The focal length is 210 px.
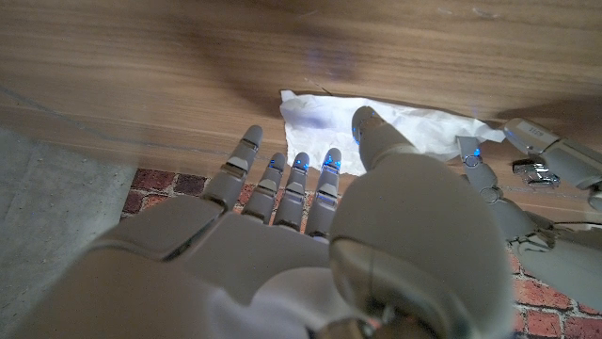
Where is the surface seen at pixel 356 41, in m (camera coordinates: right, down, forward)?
(0.030, -0.073, 0.122)

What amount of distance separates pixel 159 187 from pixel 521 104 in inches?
29.27

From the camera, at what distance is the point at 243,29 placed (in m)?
0.124

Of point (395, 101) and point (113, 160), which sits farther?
point (113, 160)

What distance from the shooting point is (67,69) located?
0.604 ft

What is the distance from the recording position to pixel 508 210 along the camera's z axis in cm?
18.6

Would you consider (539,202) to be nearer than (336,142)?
No

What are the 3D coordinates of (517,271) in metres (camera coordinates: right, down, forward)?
(0.594, 0.244, 0.582)

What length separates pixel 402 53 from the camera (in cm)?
12.5

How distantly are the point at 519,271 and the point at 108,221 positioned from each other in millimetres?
1157

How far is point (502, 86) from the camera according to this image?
140 mm

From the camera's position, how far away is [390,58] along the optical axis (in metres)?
0.130

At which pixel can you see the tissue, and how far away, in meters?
(419, 127), 0.190 meters

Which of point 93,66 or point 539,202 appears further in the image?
point 539,202

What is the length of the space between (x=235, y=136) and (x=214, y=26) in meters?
0.167

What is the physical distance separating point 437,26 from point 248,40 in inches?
4.19

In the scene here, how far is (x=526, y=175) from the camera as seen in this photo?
249mm

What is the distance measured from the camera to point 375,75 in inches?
5.72
